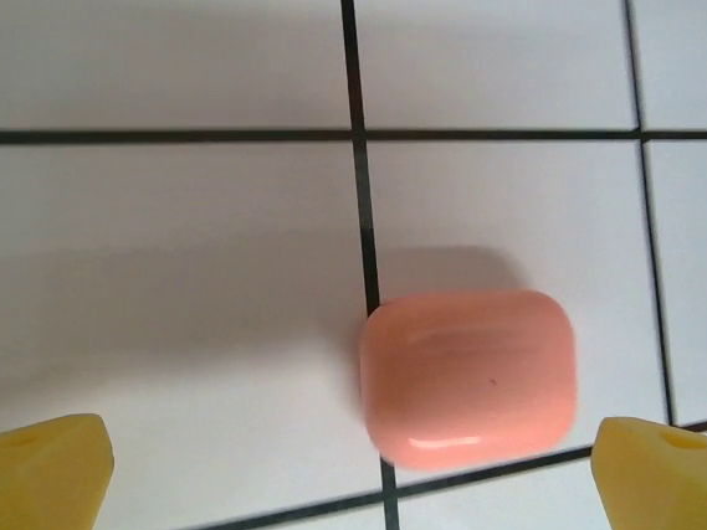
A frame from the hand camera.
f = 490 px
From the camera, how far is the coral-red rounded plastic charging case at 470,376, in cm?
Close to 12.2 centimetres.
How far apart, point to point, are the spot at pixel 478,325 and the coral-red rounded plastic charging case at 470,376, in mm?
About 13 millimetres, straight-line.
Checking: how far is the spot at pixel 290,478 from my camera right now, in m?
About 0.129 metres from the camera.
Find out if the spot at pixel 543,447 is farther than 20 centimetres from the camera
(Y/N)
N
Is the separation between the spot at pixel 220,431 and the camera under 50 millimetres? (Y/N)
N
